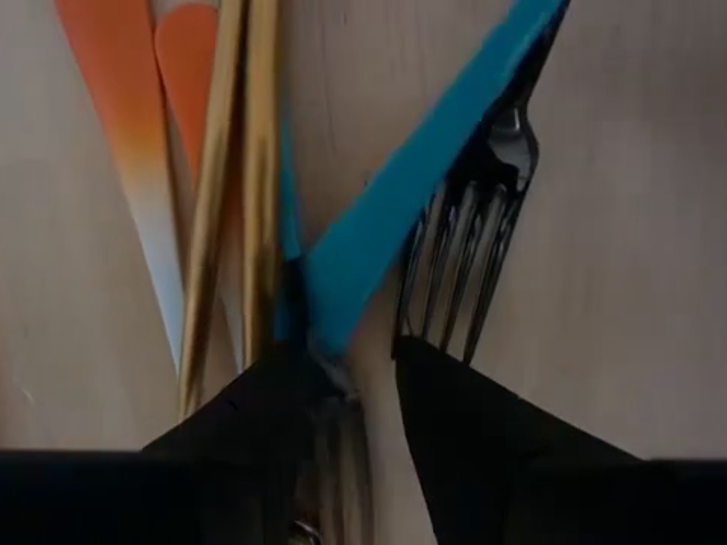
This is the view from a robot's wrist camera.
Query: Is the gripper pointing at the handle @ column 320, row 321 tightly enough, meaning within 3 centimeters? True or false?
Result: True.
